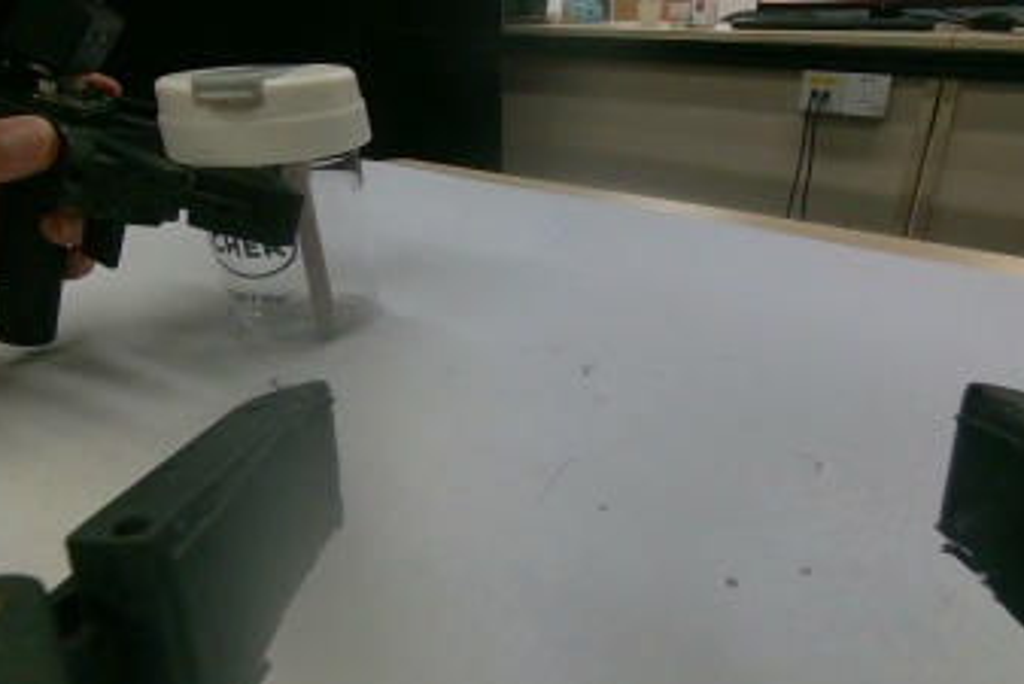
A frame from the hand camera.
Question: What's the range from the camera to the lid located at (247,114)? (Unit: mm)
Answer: 250 millimetres

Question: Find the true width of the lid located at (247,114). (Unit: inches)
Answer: 1.4 inches

